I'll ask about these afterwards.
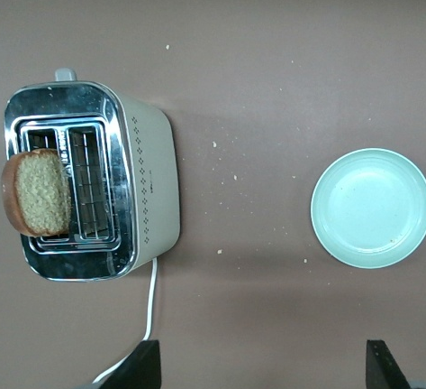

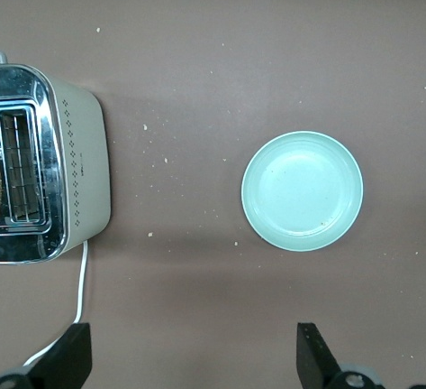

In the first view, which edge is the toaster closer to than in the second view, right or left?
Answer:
Right.
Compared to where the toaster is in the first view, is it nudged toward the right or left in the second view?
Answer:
Left.
